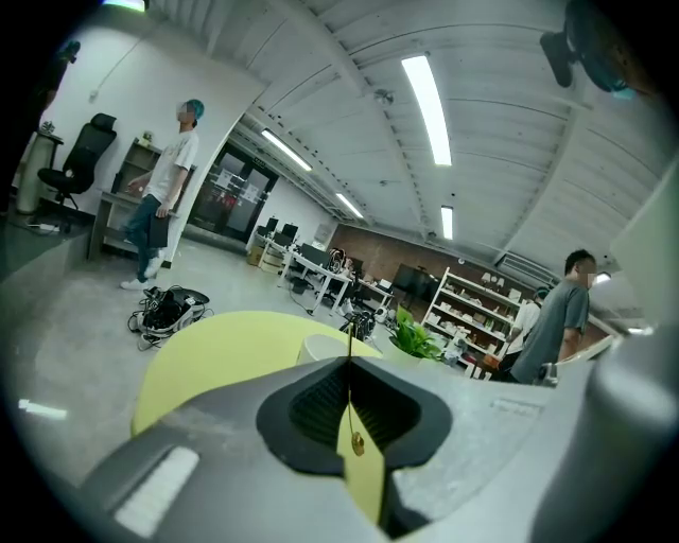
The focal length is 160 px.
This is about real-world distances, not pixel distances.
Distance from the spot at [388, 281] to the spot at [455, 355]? About 252 cm
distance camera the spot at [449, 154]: About 125 cm
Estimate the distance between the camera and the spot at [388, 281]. About 446 cm
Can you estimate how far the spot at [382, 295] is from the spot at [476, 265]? About 265 cm
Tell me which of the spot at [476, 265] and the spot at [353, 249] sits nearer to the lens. The spot at [476, 265]
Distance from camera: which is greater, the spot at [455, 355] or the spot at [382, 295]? The spot at [382, 295]
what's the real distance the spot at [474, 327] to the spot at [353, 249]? About 408 cm
